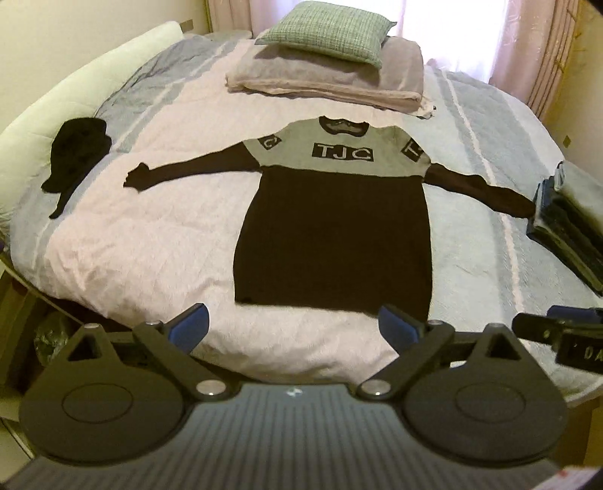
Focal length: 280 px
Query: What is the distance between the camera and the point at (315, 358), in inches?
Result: ~15.6 in.
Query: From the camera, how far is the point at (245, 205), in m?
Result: ~0.581 m.
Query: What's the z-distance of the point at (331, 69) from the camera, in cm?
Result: ~82.6 cm.
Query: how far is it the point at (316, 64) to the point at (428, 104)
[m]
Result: ~0.420 m.
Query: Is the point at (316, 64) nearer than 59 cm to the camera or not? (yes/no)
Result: No.
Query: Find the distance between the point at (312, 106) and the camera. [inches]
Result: ~33.7 in.
